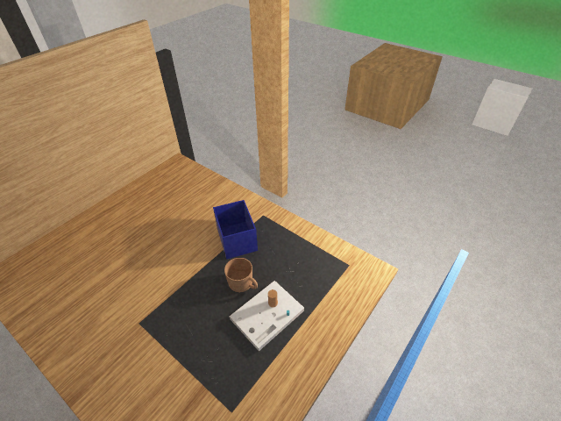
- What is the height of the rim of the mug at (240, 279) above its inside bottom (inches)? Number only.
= 2.5
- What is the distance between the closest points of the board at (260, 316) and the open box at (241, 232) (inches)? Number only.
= 5.9
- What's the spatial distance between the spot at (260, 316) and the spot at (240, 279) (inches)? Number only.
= 6.1
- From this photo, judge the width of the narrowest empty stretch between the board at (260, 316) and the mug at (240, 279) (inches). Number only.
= 0.6
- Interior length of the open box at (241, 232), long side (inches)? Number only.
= 5.6
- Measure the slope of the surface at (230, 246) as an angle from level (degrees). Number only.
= 90
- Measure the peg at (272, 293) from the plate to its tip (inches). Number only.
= 2.1
